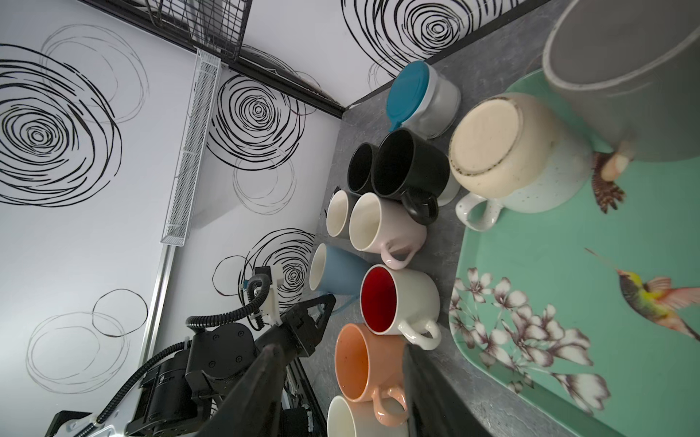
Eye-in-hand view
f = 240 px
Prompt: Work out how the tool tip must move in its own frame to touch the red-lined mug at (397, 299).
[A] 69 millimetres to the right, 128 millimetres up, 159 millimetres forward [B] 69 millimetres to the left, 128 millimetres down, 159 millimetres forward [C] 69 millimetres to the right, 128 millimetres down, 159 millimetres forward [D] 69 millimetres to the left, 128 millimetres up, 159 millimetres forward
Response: [C]

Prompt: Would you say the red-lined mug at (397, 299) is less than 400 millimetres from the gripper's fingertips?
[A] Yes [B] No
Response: [A]

